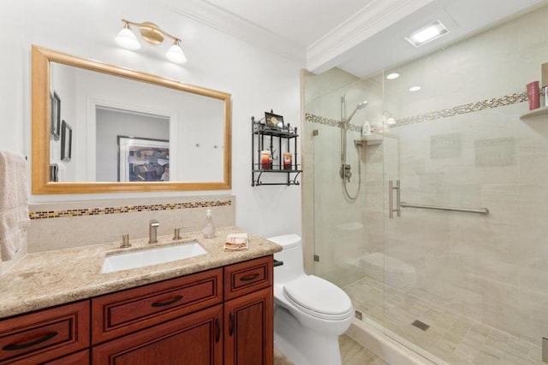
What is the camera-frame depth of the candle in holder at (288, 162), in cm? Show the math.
Opposite edges: (287, 152), (287, 170)
Real size parallel to the image plane: about 15.1 cm
Size in the image = 170 - 152 = 18 px
Focal length: about 230 px
Depth = focal length * real size / size in the image = 230 * 15.1 / 18 = 192.9 cm
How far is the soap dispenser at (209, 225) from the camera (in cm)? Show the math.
Opposite edges: (208, 208), (208, 238)
Real size parallel to the image plane: about 18.6 cm
Size in the image = 238 - 208 = 30 px
Depth = focal length * real size / size in the image = 230 * 18.6 / 30 = 142.6 cm
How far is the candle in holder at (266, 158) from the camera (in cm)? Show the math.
Opposite edges: (266, 150), (266, 170)
Real size parallel to the image plane: about 15.9 cm
Size in the image = 170 - 150 = 20 px
Depth = focal length * real size / size in the image = 230 * 15.9 / 20 = 182.8 cm
